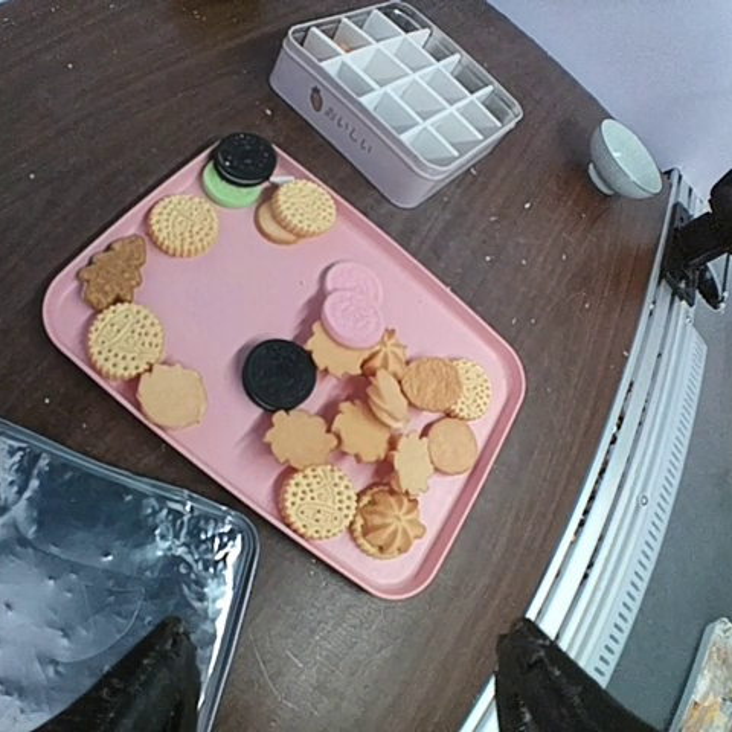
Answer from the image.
Project the centers of the round tan cookie located at <124, 331> and the brown cookie located at <301, 441> onto the image's horizontal axis. Which end of the resulting interval, left or right, comes from the round tan cookie located at <124, 331>?
left

A pointer held at the round tan cookie located at <124, 331> should indicate the tan flower cookie located at <365, 438>. Which way in the image does it aim horizontally, right or left?
right

